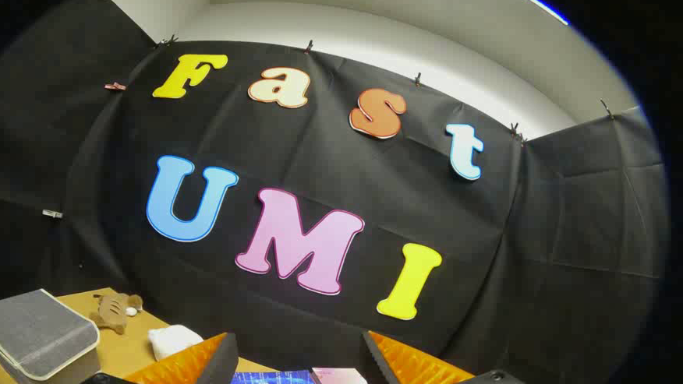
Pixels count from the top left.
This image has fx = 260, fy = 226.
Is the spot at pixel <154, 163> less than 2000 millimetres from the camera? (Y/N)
Y
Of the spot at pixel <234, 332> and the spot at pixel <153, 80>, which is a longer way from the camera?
spot at pixel <153, 80>
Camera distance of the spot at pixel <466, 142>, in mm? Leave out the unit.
921
